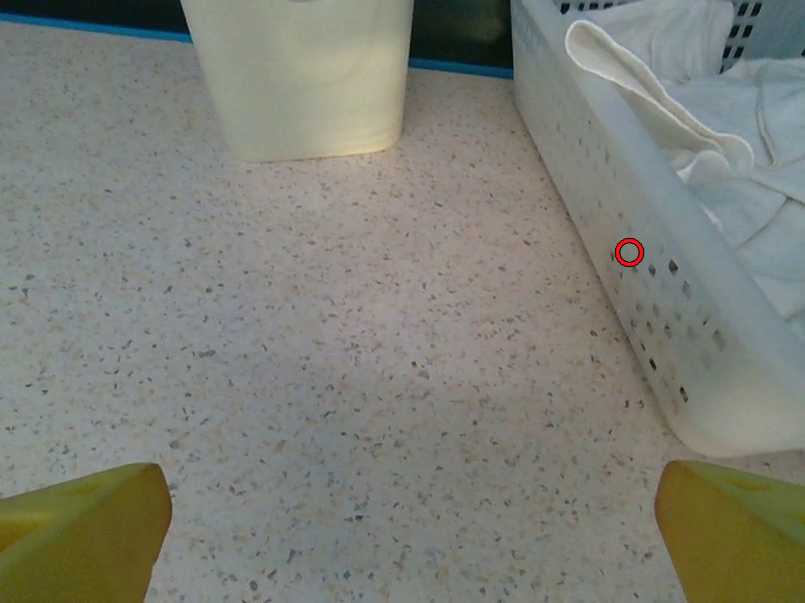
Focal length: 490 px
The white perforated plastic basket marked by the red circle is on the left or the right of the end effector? right
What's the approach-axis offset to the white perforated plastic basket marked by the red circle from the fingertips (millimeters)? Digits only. 129
